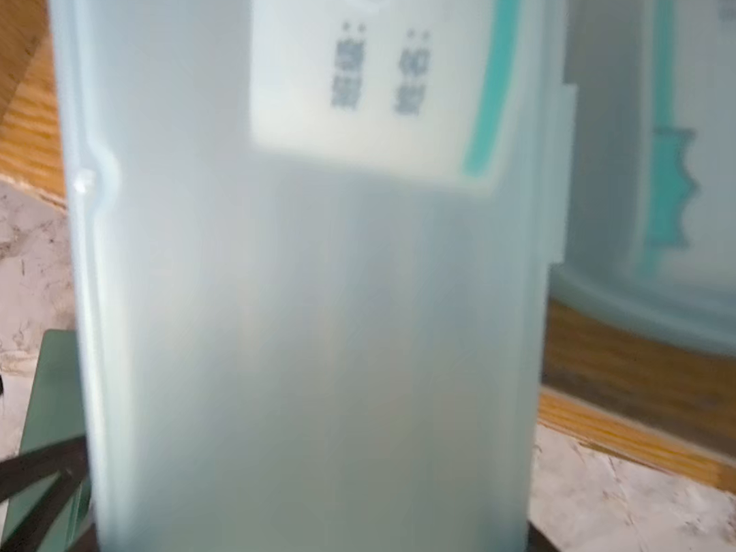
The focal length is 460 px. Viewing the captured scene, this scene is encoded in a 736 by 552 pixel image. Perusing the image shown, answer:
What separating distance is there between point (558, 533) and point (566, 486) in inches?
1.38

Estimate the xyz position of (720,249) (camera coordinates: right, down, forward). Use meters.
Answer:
(0.071, -0.005, 0.102)

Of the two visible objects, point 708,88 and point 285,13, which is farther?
point 708,88

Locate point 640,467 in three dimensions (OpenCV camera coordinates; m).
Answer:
(0.220, 0.147, 0.404)

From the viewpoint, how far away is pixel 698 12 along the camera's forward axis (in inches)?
4.32

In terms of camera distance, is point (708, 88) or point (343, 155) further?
point (708, 88)

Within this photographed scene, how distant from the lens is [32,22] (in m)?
0.135

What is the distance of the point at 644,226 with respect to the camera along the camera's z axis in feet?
0.341

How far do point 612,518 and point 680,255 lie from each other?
37.3 cm

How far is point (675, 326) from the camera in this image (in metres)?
0.105

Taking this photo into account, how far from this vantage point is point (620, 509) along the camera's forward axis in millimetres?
399

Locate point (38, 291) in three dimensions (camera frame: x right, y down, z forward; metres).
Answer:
(-0.366, 0.016, 0.468)

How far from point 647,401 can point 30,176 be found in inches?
7.01

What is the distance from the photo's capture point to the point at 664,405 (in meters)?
0.111

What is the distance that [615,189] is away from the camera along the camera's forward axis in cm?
10.6

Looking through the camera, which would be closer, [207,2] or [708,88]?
[207,2]

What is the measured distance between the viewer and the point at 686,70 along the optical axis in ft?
0.351

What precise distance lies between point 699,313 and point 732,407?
0.023m

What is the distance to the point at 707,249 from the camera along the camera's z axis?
10.2cm

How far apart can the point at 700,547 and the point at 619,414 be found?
1.257 ft

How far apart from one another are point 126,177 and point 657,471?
1.525 ft
